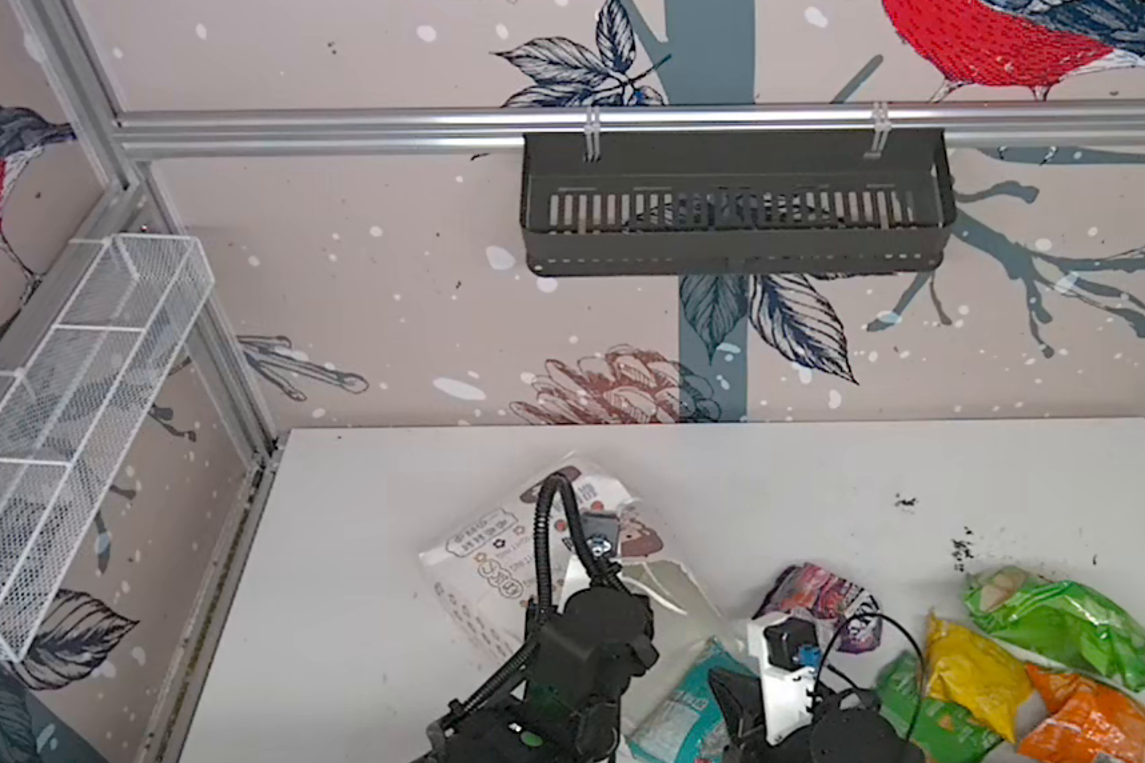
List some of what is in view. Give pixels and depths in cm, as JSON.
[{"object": "white wire mesh basket", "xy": [51, 426], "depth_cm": 81.1}, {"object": "black hanging basket", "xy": [645, 212], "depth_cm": 107.0}, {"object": "aluminium frame crossbar", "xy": [134, 122], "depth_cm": 93.7}]
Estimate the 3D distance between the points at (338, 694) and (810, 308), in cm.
68.3
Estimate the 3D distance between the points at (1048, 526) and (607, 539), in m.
0.63
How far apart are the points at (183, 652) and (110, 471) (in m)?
0.37
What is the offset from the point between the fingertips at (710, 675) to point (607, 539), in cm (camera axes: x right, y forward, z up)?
-8.1, -8.1, 11.6
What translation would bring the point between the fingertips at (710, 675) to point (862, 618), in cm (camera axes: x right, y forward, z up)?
16.3, 18.0, 2.9
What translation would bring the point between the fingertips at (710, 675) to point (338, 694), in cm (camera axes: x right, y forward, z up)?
-37.5, 18.5, -5.0
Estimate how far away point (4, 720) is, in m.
0.82
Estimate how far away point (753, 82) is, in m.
0.95
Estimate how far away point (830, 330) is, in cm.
117.7
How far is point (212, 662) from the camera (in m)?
1.02
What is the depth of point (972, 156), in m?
1.00
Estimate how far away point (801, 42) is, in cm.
91.4
